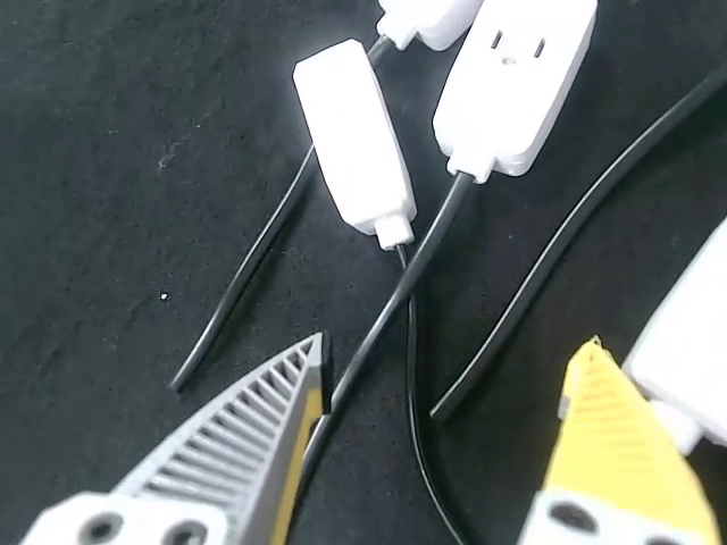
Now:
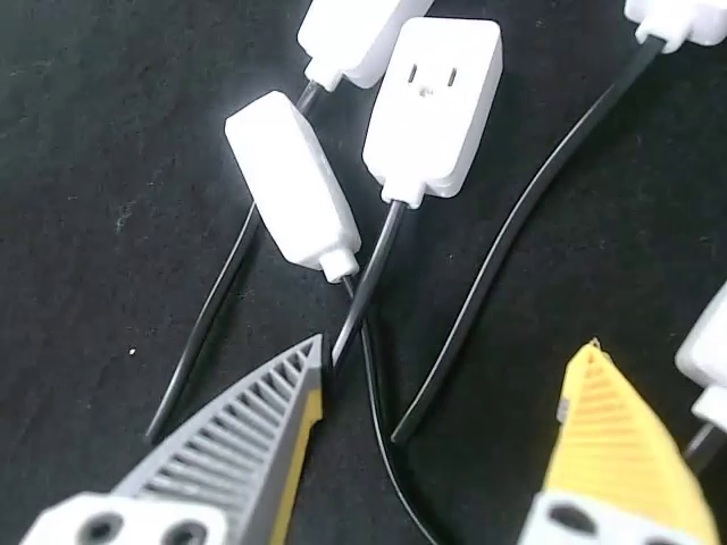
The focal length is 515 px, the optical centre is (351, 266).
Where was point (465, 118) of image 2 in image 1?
[550, 92]
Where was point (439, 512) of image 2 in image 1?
[470, 494]
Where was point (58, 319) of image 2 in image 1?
[89, 255]
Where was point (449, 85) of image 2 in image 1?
[535, 56]
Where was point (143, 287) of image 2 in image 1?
[181, 233]
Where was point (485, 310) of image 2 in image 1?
[541, 297]
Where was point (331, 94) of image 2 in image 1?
[400, 53]
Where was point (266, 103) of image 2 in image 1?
[341, 51]
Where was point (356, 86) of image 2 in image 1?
[427, 48]
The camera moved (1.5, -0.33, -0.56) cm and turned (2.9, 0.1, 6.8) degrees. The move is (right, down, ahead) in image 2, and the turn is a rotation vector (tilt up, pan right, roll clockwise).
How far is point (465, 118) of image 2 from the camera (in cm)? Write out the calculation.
In image 1: (550, 92)
Lens distortion: small
With the camera's turn undone = (550, 92) rotated by (-2.9, -0.1, -6.8) degrees = (526, 99)
Shift in x = 526 - 465 = 61 px
Pixels from centre = 526 - 351 = 175 px
Depth = (focal length · move right - pixels from centre · move ahead) / shift = (515 · 1.5 - 175 · (-0.56)) / 61 = (772.5 - (-98)) / 61 = 870.5 / 61 = 14.3 cm
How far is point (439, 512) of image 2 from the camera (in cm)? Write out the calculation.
In image 1: (470, 494)
Lens distortion: small
With the camera's turn undone = (470, 494) rotated by (-2.9, -0.1, -6.8) degrees = (500, 510)
Shift in x = 500 - 439 = 61 px
Pixels from centre = 500 - 351 = 149 px
Depth = (focal length · move right - pixels from centre · move ahead) / shift = (515 · 1.5 - 149 · (-0.56)) / 61 = (772.5 - (-83.44)) / 61 = 855.94 / 61 = 14.0 cm
